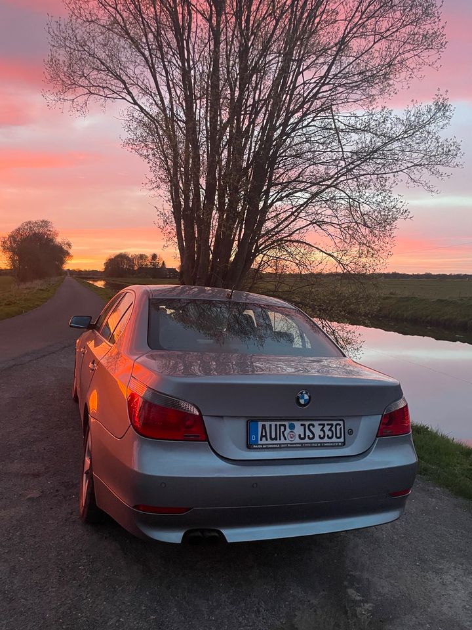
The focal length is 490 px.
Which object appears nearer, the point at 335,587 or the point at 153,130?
the point at 335,587

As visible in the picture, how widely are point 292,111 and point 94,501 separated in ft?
32.9

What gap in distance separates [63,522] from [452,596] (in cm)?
244

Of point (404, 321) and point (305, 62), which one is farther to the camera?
point (404, 321)

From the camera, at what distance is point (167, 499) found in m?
2.37

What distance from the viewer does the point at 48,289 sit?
5247 centimetres

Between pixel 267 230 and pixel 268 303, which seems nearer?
pixel 268 303

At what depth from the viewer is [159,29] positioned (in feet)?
39.4

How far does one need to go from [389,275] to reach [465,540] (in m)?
9.24

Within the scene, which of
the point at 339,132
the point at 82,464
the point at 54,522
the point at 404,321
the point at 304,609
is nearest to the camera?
the point at 304,609

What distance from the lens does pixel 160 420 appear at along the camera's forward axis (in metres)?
2.44

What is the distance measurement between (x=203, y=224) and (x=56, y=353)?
4435mm

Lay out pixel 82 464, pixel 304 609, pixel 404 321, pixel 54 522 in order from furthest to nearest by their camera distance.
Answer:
1. pixel 404 321
2. pixel 82 464
3. pixel 54 522
4. pixel 304 609

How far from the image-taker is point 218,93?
10742 mm

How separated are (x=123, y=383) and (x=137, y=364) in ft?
0.44

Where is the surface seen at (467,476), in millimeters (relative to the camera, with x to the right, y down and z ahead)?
(2340, 1625, 4906)

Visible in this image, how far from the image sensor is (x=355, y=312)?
11.4 meters

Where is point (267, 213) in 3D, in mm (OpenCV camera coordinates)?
(736, -2345, 11250)

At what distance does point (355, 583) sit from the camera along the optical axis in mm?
2766

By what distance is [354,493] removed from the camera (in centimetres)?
262

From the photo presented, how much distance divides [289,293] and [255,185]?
274cm

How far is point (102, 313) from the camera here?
5.20 m

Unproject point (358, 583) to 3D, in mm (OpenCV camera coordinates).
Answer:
(702, 1530, 2775)
